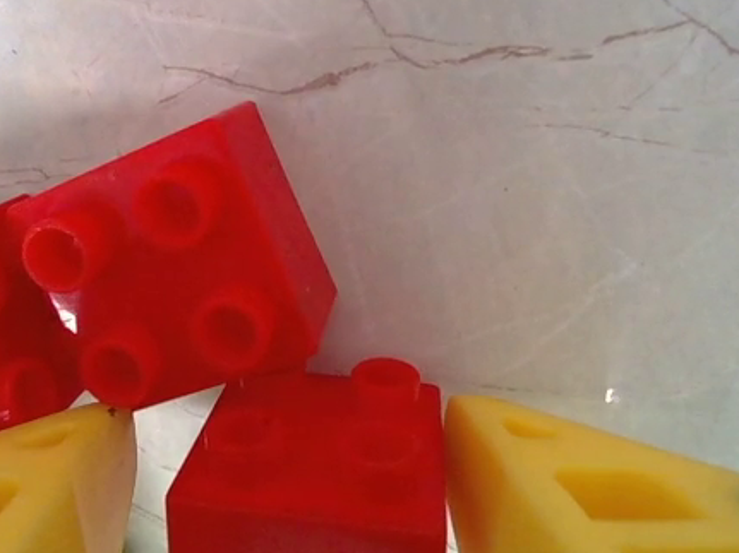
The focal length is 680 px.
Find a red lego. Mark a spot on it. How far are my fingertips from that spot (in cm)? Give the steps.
Where the fingertips would meet: pixel (285, 432), depth ≈ 9.3 cm
Red lego: pixel (309, 502), depth ≈ 7.6 cm
Forward = object depth − fingertip depth = 7.6 − 9.3 = -1.7 cm
Right of the fingertips ≈ 0.2 cm
Down from the fingertips ≈ 0.1 cm
Straight-line distance = √(forward² + right² + down²) = √((-1.7)² + 0.2² + 0.1²) = 1.7 cm
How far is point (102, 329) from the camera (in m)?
0.087
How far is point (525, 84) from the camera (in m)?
0.088
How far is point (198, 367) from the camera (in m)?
0.086
